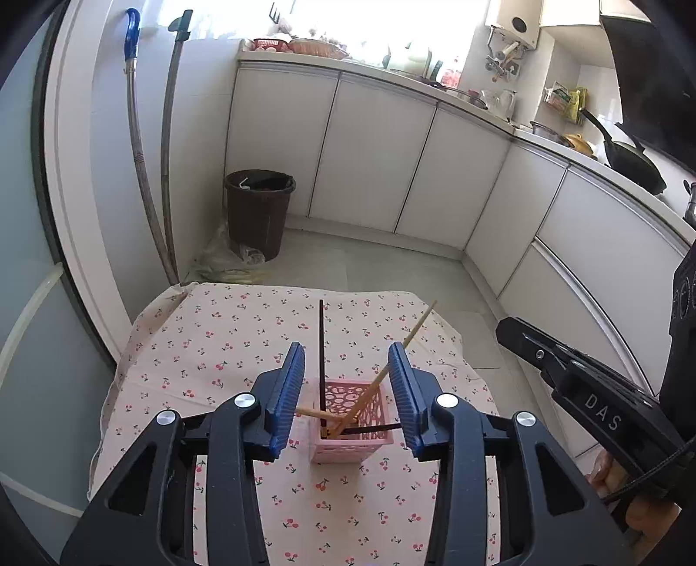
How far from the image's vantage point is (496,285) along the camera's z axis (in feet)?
3.390

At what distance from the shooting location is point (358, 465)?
0.941ft

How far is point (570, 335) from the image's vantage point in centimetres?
61.8

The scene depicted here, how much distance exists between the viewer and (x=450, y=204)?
1.146m

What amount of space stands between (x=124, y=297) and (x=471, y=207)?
53.47 inches

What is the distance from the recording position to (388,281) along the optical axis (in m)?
1.085

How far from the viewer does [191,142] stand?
0.626 metres

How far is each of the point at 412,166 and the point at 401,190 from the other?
0.386 ft

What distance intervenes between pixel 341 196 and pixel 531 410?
112.9 cm

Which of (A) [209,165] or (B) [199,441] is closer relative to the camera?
(B) [199,441]

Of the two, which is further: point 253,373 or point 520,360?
point 520,360

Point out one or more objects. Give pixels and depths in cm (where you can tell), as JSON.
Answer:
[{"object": "pink perforated holder", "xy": [351, 425]}, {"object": "cherry-print cloth", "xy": [244, 330], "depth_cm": 40.9}]

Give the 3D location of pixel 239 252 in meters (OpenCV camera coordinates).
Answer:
(-0.380, -0.111, 0.879)

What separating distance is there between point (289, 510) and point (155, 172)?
713 mm

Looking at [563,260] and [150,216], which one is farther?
[563,260]

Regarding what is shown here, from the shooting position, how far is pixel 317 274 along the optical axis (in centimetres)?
101.0

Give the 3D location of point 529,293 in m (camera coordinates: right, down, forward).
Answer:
(0.673, 0.032, 0.835)

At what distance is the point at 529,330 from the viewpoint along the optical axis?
0.396 feet
